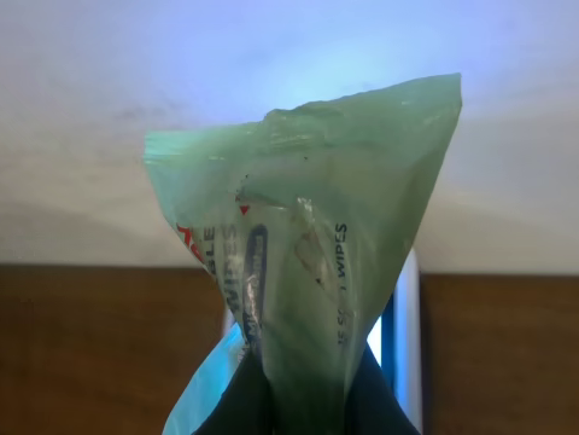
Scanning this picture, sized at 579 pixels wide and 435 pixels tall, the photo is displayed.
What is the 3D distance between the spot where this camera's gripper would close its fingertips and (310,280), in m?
0.032

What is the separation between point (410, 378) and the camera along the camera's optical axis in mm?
141

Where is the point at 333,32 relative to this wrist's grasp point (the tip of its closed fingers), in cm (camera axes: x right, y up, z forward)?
(1.4, 10.6, 5.5)

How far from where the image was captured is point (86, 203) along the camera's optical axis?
31.6 centimetres

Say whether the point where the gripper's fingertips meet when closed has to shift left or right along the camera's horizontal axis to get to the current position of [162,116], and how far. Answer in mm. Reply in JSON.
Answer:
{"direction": "left", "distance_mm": 72}

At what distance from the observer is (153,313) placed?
312mm

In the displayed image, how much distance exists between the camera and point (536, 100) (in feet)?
0.488

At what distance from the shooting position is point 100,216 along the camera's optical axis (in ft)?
1.067

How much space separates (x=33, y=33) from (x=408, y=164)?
0.210m

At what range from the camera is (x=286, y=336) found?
0.072 meters

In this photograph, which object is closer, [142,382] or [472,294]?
[472,294]

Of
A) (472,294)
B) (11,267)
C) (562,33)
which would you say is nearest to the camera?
(562,33)

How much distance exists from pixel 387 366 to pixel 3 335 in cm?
38.9

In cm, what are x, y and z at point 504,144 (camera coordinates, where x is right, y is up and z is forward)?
(9.4, 3.2, 16.7)

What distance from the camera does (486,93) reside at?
5.94 inches

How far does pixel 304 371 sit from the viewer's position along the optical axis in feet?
0.232

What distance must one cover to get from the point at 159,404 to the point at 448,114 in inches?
10.06

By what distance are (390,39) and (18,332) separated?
40.3 centimetres

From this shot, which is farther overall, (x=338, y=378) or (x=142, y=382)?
(x=142, y=382)

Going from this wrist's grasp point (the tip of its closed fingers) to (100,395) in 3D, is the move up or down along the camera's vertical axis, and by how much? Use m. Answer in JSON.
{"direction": "down", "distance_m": 0.091}

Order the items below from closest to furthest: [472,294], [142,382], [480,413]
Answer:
[480,413], [472,294], [142,382]

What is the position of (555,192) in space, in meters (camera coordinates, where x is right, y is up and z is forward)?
(0.124, 0.012, 0.177)

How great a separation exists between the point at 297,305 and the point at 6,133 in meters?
0.290

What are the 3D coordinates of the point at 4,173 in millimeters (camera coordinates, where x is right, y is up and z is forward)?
(-229, 35, 318)

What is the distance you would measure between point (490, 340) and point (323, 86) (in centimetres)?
15.3

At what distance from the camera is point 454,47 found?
141 millimetres

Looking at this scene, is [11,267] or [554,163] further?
[11,267]
